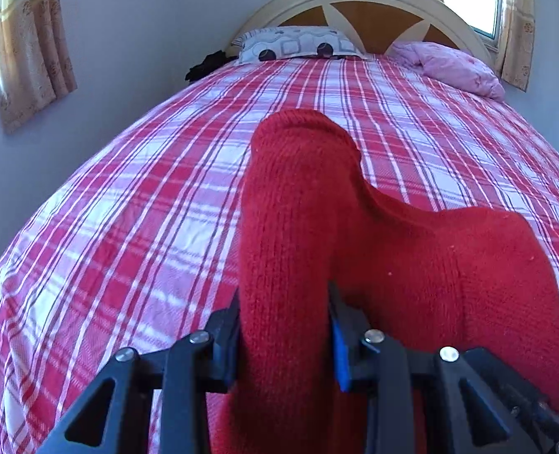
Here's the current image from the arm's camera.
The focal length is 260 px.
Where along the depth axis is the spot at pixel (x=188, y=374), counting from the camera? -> 2.5 inches.
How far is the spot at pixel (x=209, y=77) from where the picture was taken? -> 32.2 inches.
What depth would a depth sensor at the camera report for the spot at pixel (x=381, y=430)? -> 1.6 inches.
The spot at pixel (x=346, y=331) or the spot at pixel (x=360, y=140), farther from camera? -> The spot at pixel (x=360, y=140).
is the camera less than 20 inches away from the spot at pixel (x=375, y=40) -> No.
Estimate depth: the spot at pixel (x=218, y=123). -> 18.6 inches.
